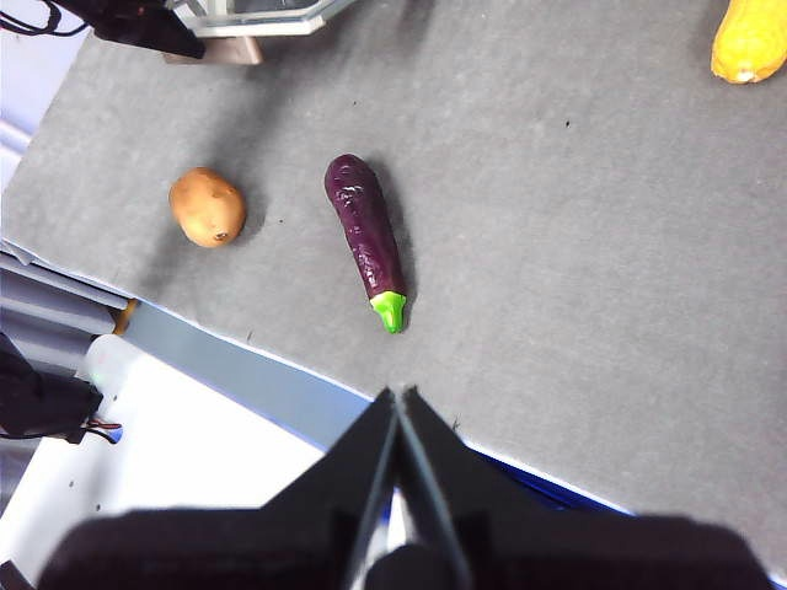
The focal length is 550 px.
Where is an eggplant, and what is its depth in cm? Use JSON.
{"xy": [367, 236], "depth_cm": 44.7}
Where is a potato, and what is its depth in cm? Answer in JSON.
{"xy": [208, 208], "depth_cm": 51.5}
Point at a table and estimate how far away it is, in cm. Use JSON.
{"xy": [590, 246], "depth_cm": 39.6}
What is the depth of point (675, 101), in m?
0.401
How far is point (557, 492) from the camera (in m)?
0.363
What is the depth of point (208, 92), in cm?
65.1
